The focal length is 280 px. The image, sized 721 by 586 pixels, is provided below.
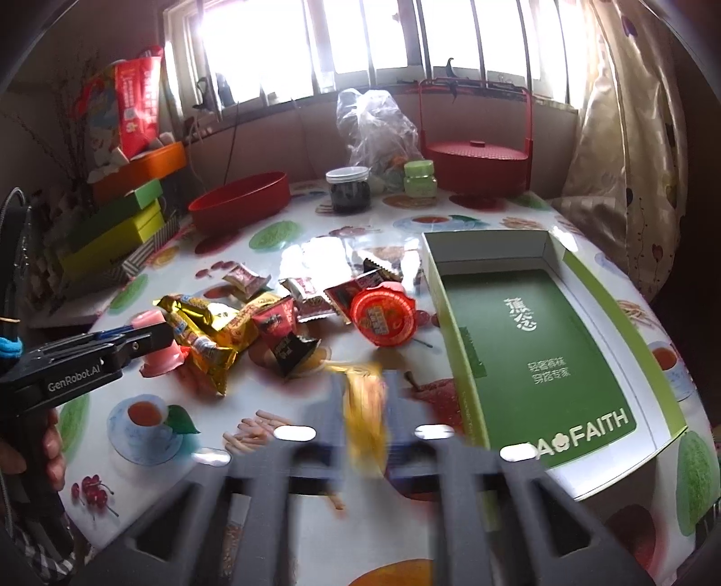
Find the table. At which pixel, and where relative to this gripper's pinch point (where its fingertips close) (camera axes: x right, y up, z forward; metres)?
(360,537), offset (0.000, -0.081, -0.024)

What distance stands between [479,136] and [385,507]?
0.729 metres

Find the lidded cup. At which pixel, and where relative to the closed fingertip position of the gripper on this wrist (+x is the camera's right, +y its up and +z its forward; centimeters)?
(383, 313), offset (1.6, 3.2, 6.3)

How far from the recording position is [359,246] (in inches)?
12.91

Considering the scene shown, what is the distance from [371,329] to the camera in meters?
0.200

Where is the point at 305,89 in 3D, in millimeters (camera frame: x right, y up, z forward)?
(-135, 542, 524)

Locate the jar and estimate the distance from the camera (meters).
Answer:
(349, 189), 0.413 meters

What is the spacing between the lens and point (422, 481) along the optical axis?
0.211 ft

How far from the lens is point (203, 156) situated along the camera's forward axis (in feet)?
1.974

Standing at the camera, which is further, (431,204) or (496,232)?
(431,204)

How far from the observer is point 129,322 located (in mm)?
276

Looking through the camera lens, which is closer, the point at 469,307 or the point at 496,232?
the point at 469,307

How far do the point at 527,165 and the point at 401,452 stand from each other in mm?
556

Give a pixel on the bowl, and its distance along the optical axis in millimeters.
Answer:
[239,201], 417 millimeters

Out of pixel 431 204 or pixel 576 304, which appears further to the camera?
pixel 431 204

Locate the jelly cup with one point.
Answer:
(163,363)

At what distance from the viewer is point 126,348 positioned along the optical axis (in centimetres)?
12.3

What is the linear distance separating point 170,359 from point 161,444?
0.069m

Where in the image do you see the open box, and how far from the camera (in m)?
(541, 352), 0.172 m

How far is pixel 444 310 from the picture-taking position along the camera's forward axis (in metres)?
0.184

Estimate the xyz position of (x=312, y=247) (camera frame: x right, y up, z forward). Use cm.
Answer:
(-6.0, 7.5, 34.1)

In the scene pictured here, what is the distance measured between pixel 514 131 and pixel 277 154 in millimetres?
615

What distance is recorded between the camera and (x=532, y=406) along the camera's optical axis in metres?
0.143
